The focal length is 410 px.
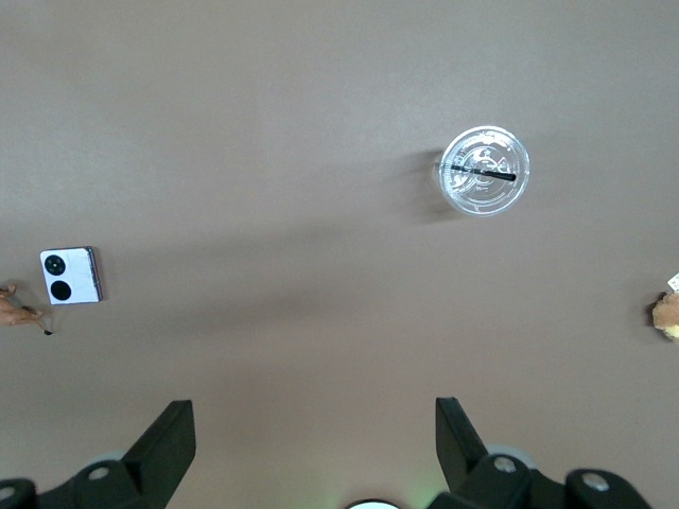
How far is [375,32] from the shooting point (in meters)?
0.55

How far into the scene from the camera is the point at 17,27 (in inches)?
22.04

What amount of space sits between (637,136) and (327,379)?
575 mm

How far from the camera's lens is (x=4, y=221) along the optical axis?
24.28 inches

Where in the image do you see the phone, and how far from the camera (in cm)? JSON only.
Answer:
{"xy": [71, 277], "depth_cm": 61.3}

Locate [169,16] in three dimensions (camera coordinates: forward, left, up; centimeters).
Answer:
(55.2, 23.5, 32.6)

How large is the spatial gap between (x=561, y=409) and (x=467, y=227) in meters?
0.34

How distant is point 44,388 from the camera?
0.68m

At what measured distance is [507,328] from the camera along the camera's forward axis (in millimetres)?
631

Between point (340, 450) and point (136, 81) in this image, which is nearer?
point (136, 81)

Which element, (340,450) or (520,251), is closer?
(520,251)

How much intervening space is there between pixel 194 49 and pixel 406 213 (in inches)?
14.69

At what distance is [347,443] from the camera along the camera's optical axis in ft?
2.23

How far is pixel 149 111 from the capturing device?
1.899 ft

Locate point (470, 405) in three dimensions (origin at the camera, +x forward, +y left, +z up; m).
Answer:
(0.660, -0.207, -0.242)

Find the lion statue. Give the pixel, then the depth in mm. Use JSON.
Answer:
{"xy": [14, 311], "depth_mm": 606}

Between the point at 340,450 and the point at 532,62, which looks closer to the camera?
the point at 532,62

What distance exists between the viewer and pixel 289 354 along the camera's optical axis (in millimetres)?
650

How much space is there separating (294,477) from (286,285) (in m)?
0.34
